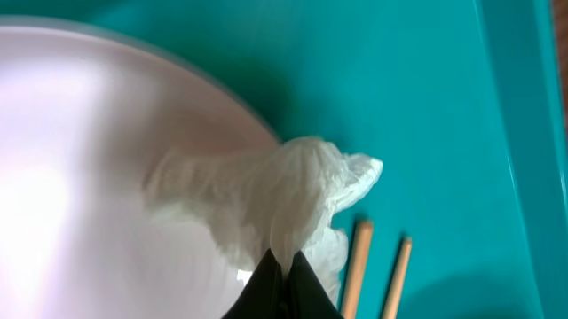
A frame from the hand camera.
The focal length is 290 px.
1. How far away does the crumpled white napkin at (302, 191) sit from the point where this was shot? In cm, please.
9.0 centimetres
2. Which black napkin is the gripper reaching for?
The napkin is white, not black.
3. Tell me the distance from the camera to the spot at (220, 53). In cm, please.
11.0 centimetres
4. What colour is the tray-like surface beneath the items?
Teal
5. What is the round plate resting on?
The round plate is resting on the blue-green tray-like surface.
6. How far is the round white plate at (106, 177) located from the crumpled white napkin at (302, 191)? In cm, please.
7.8 centimetres
